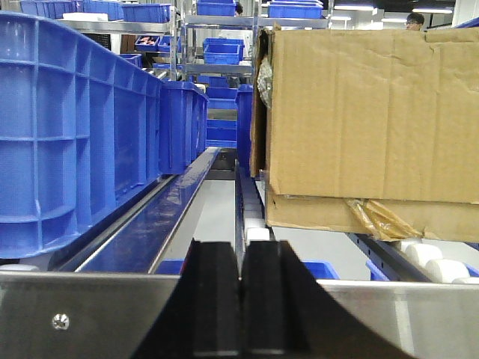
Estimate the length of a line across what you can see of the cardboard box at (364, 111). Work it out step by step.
Real span ≈ 18.4 cm
Endpoints: (364, 31), (364, 232)
Span in pixels = 232 - 31 = 201 px
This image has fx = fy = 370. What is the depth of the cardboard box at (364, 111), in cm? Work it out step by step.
Depth = focal length × real span / span in pixels = 370 × 18.4 / 201 = 33.9 cm
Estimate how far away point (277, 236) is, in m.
0.364
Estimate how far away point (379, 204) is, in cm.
34.5
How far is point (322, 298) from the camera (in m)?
0.082
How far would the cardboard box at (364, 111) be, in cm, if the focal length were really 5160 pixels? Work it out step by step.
Depth = focal length × real span / span in pixels = 5160 × 18.4 / 201 = 472.4 cm
